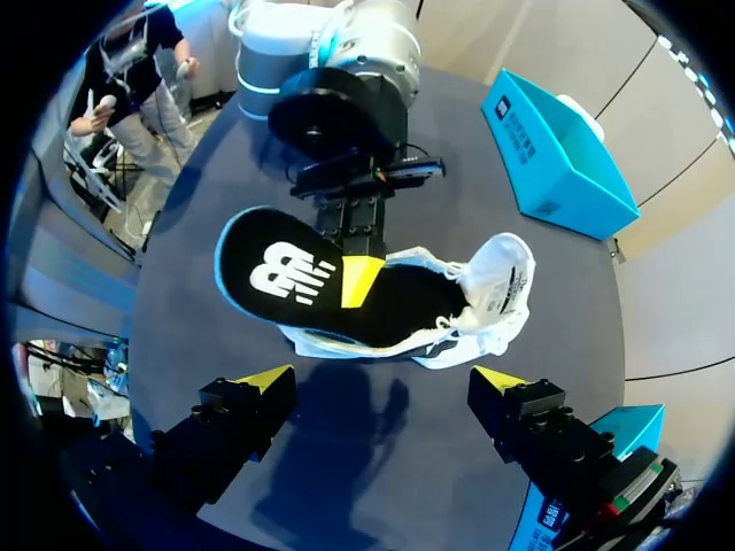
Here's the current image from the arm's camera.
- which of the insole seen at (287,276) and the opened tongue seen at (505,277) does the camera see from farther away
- the opened tongue
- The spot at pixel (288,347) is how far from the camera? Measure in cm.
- about 25.7cm
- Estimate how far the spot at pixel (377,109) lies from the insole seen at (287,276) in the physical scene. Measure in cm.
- about 12.1cm
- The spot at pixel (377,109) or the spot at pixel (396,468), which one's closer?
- the spot at pixel (377,109)
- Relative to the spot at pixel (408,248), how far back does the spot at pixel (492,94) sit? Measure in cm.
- about 9.7cm
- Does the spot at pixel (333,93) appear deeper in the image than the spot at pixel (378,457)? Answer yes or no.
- no
